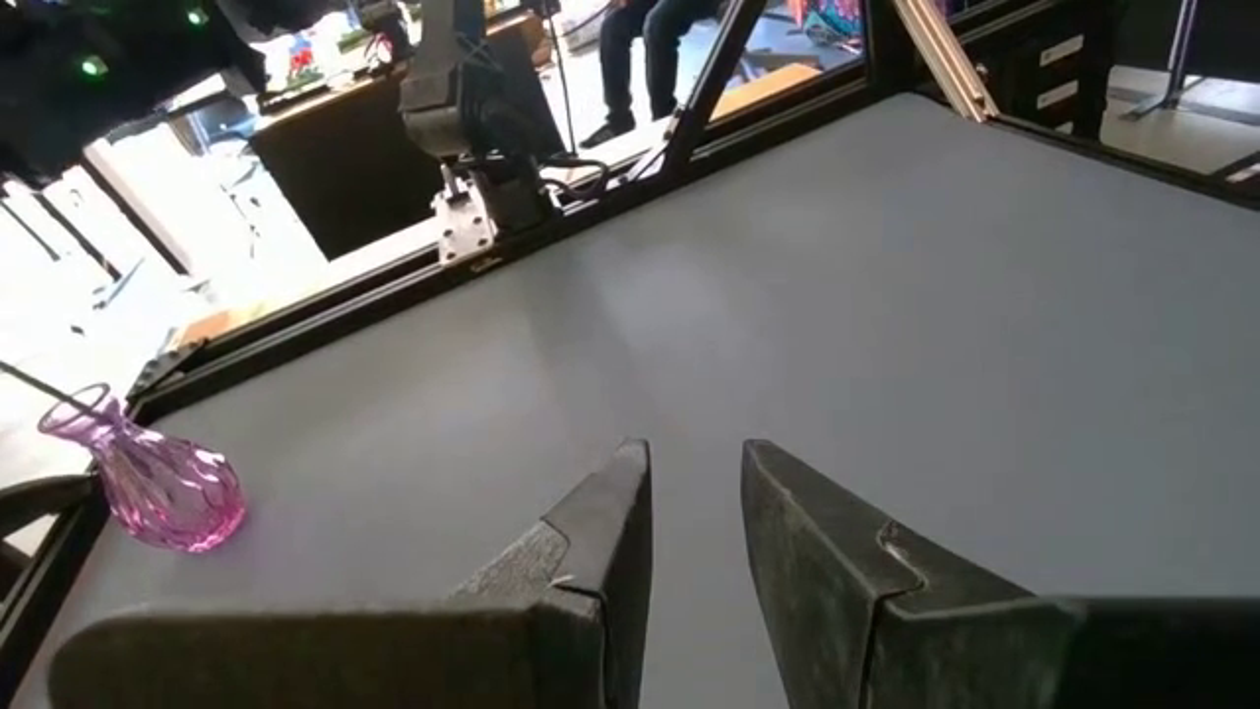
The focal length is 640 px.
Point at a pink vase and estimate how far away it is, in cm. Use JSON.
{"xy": [168, 473], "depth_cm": 36.4}
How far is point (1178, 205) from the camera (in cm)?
35.9
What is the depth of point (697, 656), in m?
0.249
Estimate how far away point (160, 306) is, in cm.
322.8
